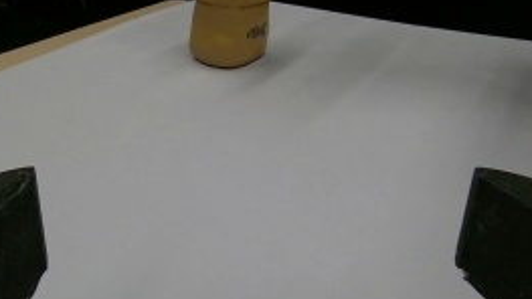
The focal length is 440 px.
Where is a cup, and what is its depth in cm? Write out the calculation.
Pixel: (227, 45)
Opposite edges: (192, 14), (268, 21)
Size in pixels = sqrt((268 - 192)**2 + (21 - 14)**2) = 76 px
Physical size ~ 7.5 cm
Distance from the camera = focal length * physical size / size in pixels = 440 * 7.5 / 76 = 43.4 cm
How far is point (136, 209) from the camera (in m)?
0.262
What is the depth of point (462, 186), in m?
0.283
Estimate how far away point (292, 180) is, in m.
0.288
